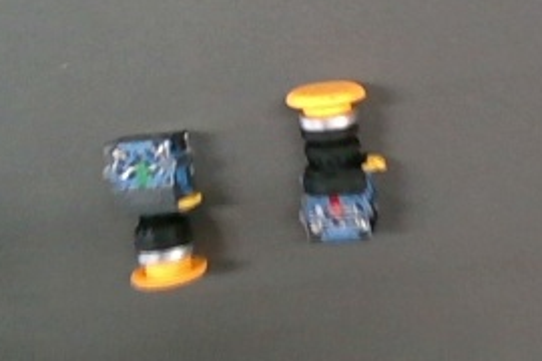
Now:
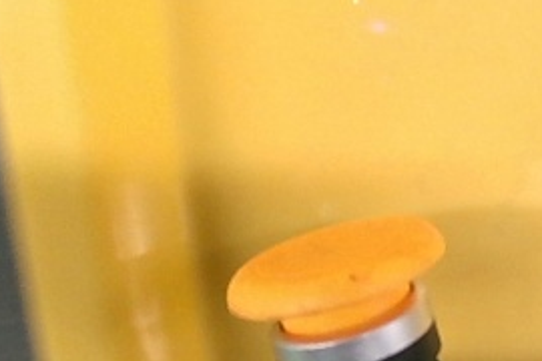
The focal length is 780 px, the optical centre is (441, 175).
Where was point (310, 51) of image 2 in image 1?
out of view
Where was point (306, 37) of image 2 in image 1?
out of view
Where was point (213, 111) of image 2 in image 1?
out of view
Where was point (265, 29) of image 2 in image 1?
out of view
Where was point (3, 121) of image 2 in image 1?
out of view
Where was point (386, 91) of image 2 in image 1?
out of view
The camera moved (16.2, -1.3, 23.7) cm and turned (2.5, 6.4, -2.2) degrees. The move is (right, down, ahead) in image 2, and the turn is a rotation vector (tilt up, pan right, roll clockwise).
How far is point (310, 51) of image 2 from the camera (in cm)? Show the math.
In image 1: out of view, so can't triangulate
Depth ~ 17.0 cm
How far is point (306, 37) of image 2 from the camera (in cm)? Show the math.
In image 1: out of view, so can't triangulate
Depth ~ 17.0 cm
